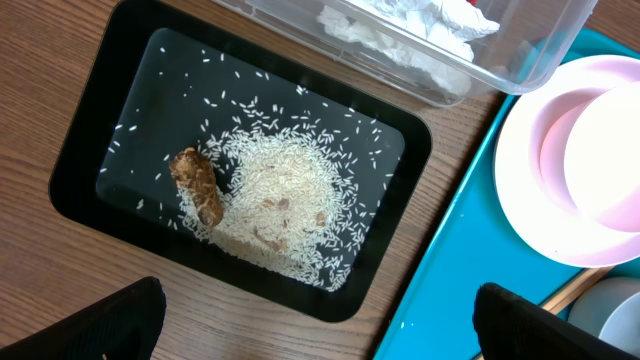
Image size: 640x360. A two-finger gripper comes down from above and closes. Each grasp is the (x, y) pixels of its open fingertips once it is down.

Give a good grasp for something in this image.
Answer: [[181, 202], [230, 167]]

